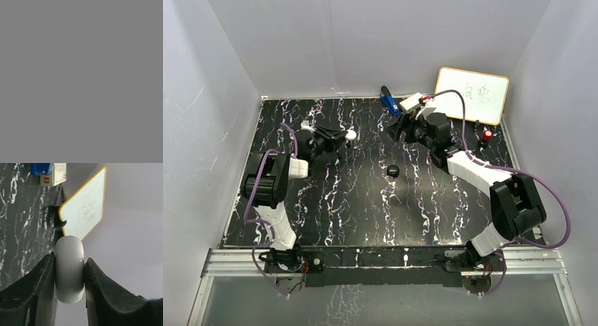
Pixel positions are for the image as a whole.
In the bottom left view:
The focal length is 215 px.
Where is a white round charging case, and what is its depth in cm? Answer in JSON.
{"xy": [69, 273], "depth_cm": 13.7}
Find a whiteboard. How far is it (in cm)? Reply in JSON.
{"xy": [86, 208], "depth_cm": 71.1}
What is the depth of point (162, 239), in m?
0.876
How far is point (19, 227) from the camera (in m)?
0.385
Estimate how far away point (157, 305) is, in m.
0.033
